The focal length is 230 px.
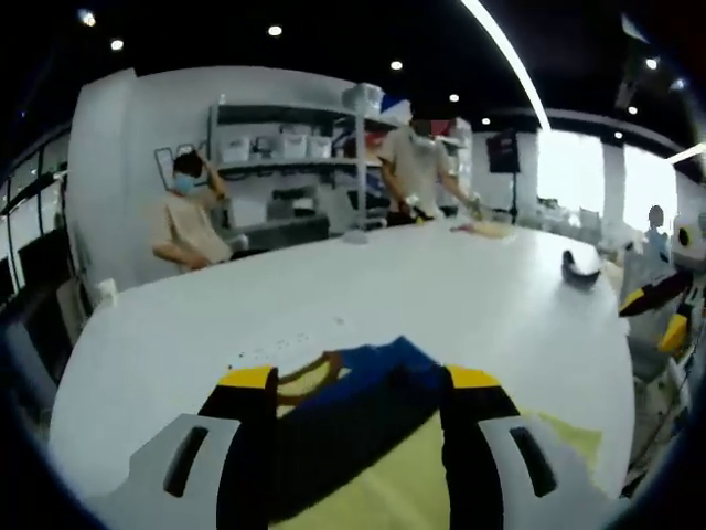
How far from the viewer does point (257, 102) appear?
5.118 ft

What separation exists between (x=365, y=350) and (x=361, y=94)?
113.22 inches

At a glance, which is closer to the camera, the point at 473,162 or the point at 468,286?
the point at 468,286

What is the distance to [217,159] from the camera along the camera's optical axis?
5.136ft

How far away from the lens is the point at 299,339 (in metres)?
0.409

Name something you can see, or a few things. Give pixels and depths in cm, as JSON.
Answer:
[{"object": "garment", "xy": [353, 409], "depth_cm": 25.8}]

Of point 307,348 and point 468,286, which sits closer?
point 307,348

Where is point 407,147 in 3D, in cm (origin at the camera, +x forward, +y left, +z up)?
(146.6, -34.0, 82.0)

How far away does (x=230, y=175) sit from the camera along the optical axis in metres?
2.109

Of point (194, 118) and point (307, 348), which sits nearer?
point (307, 348)

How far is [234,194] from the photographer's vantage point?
219.5 cm

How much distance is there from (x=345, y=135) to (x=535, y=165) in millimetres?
4186

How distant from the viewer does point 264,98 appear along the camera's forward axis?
2068mm

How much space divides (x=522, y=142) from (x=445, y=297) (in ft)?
18.264

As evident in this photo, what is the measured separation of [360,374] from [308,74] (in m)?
3.389

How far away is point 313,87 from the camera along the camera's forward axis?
2.405 m

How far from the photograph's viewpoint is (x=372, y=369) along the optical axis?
0.327 meters

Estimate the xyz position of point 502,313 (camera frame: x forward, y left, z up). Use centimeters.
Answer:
(45.7, -32.9, -10.9)
